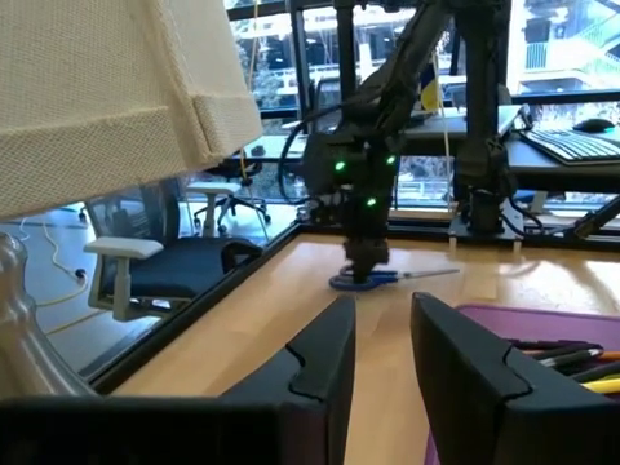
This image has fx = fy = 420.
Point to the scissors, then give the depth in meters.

column 372, row 282, 0.62 meters

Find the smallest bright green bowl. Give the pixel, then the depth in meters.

I can't spot any smallest bright green bowl.

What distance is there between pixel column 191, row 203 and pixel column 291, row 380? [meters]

2.44 meters

